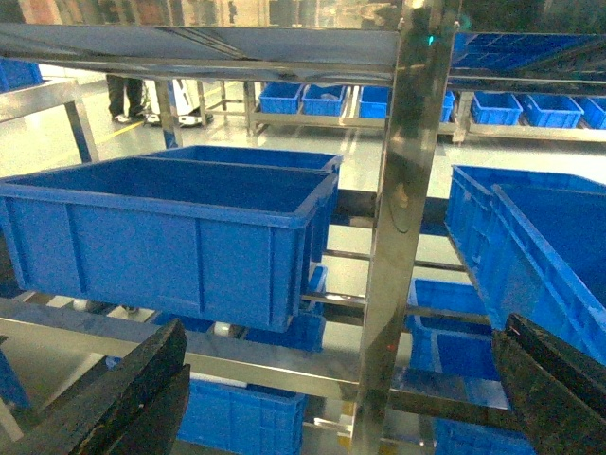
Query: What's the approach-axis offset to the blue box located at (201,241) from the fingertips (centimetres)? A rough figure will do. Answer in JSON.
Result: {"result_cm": 35}
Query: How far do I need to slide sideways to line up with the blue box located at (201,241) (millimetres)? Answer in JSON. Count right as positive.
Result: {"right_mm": -149}
